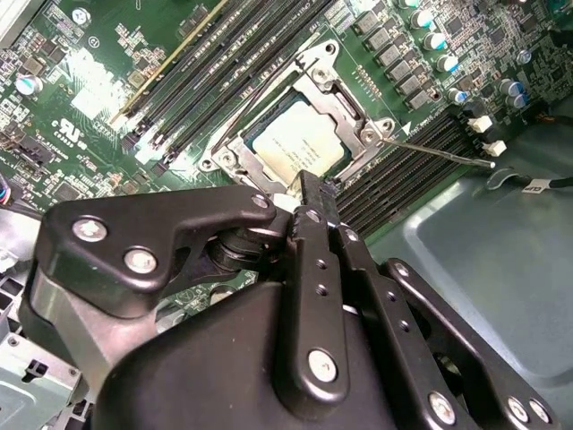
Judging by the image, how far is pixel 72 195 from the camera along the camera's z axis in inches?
8.34

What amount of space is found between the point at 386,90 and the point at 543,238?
0.367 ft

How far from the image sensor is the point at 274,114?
19.7 centimetres

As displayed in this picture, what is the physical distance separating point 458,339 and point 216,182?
0.159m

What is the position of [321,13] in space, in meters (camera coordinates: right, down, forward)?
(0.019, -0.102, 0.179)

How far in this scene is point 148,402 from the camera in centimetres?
5.2

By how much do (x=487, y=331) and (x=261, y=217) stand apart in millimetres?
124

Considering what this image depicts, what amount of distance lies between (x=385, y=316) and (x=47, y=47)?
0.198 meters

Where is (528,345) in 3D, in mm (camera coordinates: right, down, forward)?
(103, 56, 148)

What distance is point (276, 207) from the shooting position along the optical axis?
0.129m

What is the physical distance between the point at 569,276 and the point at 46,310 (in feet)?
0.634

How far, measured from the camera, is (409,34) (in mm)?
188

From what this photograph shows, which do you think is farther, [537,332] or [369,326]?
[537,332]

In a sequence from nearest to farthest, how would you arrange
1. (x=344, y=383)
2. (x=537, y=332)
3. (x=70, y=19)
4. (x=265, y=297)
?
(x=344, y=383) < (x=265, y=297) < (x=537, y=332) < (x=70, y=19)

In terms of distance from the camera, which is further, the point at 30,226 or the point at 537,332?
the point at 30,226

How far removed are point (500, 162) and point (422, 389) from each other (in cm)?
20.0

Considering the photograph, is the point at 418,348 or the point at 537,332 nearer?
the point at 418,348

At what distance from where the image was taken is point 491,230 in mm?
198

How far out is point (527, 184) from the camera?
0.198 metres

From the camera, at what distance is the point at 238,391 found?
0.060 m

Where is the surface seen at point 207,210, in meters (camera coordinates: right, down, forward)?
(-0.021, -0.001, 0.097)

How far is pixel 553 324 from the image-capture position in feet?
0.482

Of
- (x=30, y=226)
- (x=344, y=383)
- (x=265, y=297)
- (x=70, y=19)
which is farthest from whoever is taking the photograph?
(x=30, y=226)
